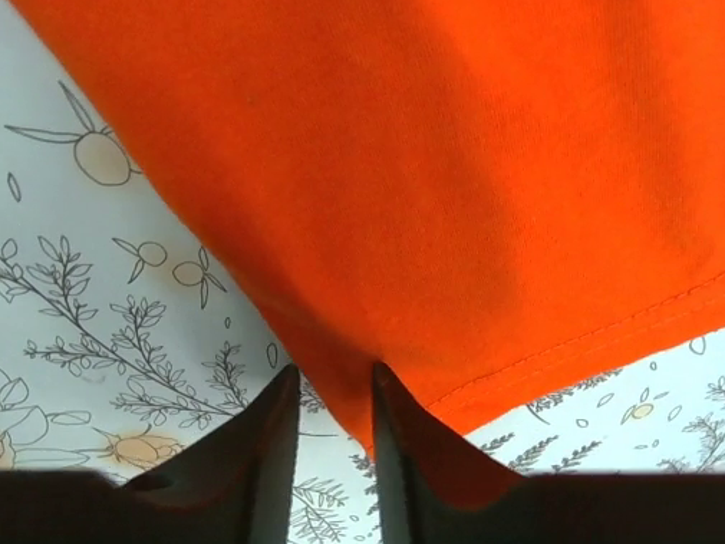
<question>Work out whether point column 15, row 277 or point column 536, row 419 is the more distant one.</question>
<answer>Point column 536, row 419</answer>
<question>How far is point column 425, row 287 from point column 102, row 372? In m, please.</question>
<answer>Roughly 0.082 meters</answer>
<question>What depth does the camera see point column 218, row 170 at? In m, please.</question>
<answer>Roughly 0.107 meters</answer>
<question>How far away from the viewer does point column 61, row 76 sit? In m, please.</question>
<answer>Roughly 0.093 meters</answer>
